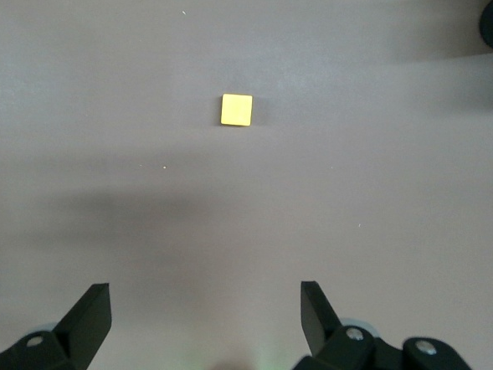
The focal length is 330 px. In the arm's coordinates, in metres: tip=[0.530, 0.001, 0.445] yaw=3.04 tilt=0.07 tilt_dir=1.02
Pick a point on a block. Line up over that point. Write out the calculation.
Block: pixel (238, 110)
Where the gripper would land: (225, 160)
Error right in the picture ≈ 0.022 m
Error up in the picture ≈ 0.092 m
Picture right, in the arm's axes = (cos(yaw), sin(yaw)) = (cos(3.04), sin(3.04)) = (-0.995, 0.101)
Picture up, in the arm's axes = (-sin(yaw), cos(yaw)) = (-0.101, -0.995)
Move = error right · picture right + error up · picture up = 0.022 · (-0.995, 0.101) + 0.092 · (-0.101, -0.995) = (-0.031, -0.089) m
New position = tip + move = (0.530, 0.001) + (-0.031, -0.089) = (0.499, -0.088) m
Length of the move = √((-0.031)² + (-0.089)²) = 0.094 m
Lined up to begin with (within 0.02 m)? 0.094 ≥ 0.02, so no
